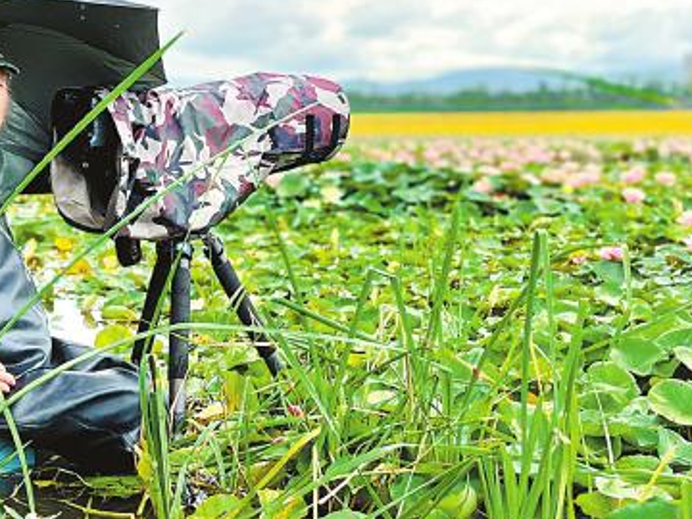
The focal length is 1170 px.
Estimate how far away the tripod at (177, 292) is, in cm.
195.4
